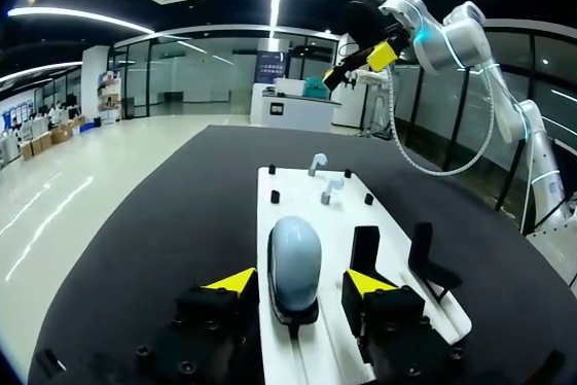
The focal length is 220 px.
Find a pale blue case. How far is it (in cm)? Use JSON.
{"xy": [293, 266], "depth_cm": 9.7}
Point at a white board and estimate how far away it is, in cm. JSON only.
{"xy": [315, 368], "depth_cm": 9.0}
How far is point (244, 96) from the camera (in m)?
4.35
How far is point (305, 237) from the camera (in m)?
0.10
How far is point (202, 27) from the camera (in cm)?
338.0
